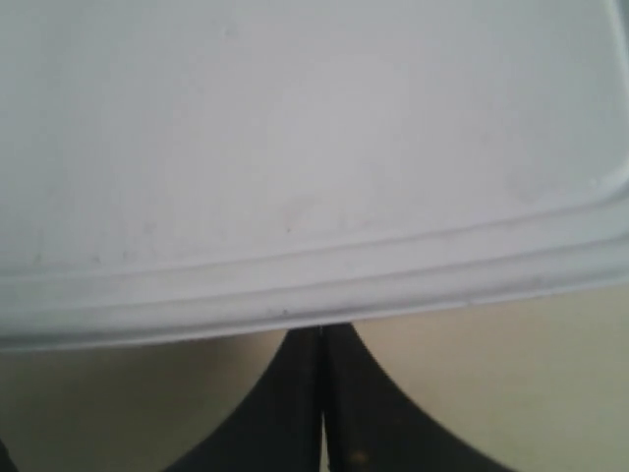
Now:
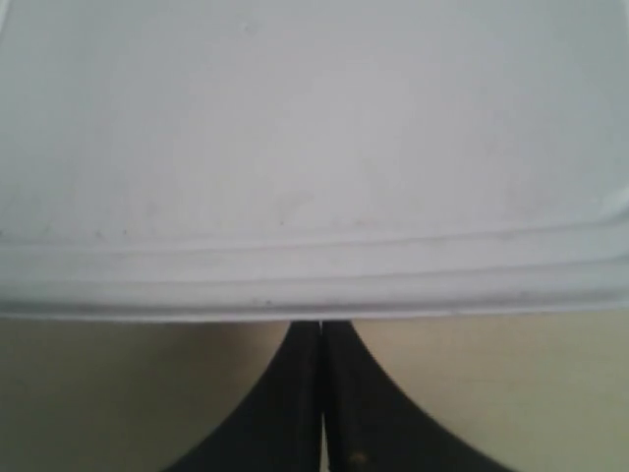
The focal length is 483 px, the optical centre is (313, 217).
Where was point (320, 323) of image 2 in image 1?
on the gripper
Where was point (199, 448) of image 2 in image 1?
on the gripper
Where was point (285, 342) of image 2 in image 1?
on the gripper
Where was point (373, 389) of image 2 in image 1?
on the gripper
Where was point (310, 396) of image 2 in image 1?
on the gripper
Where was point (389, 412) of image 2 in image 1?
on the gripper
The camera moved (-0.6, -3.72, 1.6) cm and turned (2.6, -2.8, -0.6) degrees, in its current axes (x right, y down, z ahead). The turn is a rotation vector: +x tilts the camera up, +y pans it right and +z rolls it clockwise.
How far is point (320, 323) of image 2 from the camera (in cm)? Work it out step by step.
In image 1: it moves with the camera, so can't triangulate
Depth by eye ≈ 11.2 cm
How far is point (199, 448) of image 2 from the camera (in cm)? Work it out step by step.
In image 1: it moves with the camera, so can't triangulate
Depth by eye ≈ 6.7 cm
